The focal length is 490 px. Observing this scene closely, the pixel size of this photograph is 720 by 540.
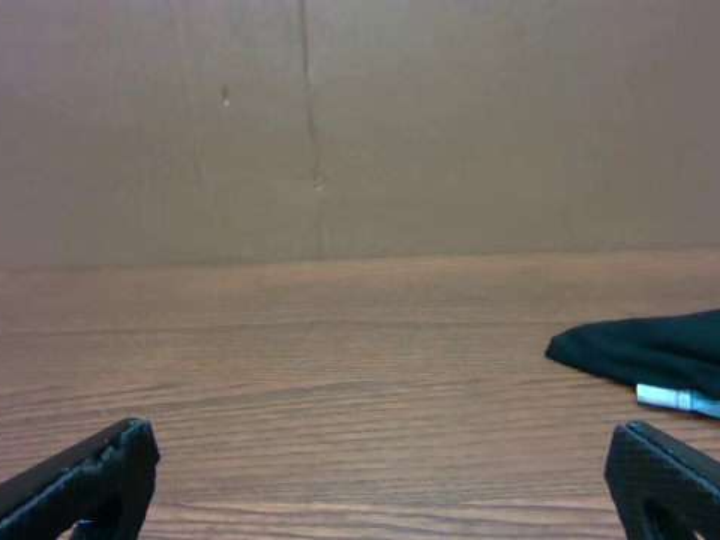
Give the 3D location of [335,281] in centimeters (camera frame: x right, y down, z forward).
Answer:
(-2.9, 1.4, 59.1)

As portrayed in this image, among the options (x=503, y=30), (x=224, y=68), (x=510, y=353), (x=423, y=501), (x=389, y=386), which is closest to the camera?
(x=423, y=501)

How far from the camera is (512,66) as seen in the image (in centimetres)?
54.5

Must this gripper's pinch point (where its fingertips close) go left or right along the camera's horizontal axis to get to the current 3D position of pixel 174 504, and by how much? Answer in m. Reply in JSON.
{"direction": "left", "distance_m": 0.121}

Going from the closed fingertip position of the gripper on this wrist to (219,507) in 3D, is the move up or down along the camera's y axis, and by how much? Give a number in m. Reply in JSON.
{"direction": "down", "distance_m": 0.115}

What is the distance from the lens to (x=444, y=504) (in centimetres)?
29.6

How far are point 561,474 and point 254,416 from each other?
0.226 meters

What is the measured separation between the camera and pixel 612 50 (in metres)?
0.530

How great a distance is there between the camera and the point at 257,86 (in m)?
0.574

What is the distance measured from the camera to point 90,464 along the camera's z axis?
7.7cm

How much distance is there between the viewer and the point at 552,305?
0.499 m

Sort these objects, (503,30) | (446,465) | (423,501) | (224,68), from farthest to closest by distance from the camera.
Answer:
(224,68) > (503,30) > (446,465) > (423,501)

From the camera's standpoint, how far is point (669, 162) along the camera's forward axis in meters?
0.571

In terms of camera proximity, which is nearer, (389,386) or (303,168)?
(389,386)

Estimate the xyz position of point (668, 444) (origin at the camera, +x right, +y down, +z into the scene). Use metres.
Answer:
(0.050, 0.029, 0.077)

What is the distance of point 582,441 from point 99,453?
0.331m

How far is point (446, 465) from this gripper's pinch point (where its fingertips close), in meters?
0.252

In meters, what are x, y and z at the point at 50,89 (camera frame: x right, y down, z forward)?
(-0.369, -0.216, 0.593)

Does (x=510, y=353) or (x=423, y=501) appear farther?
(x=510, y=353)

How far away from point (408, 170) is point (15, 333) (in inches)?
18.61

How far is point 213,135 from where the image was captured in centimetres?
60.0

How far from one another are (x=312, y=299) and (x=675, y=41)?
49.8 centimetres

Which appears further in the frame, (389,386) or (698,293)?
(698,293)

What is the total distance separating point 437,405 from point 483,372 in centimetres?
5.8

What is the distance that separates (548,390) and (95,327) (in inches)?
18.09

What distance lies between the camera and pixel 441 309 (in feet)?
1.665

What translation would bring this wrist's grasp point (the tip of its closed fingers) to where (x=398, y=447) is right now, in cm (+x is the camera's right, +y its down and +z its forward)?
(2.3, 9.0, 24.6)
